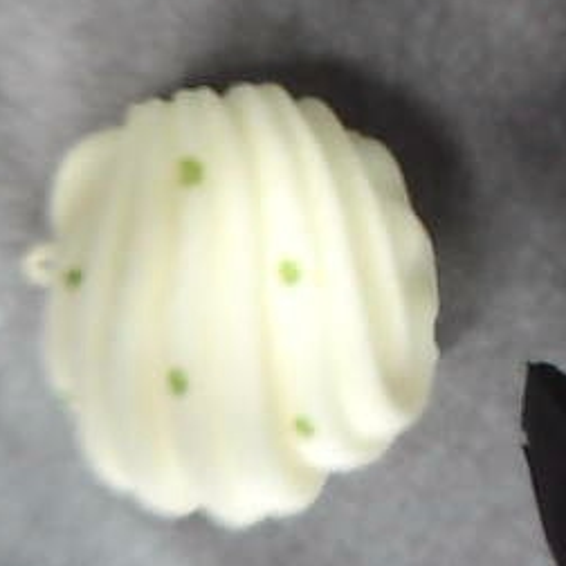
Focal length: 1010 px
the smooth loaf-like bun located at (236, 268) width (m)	0.050
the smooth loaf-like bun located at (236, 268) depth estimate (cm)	11.8
